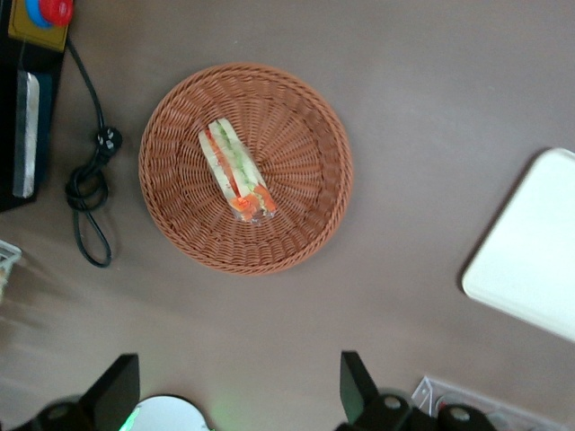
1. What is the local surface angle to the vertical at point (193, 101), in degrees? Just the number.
34
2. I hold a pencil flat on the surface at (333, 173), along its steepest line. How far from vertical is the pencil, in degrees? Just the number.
31
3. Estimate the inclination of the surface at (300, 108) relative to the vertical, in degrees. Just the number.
32
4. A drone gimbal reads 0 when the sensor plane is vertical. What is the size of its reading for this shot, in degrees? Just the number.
74
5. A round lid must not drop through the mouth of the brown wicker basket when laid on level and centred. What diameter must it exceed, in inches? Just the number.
11
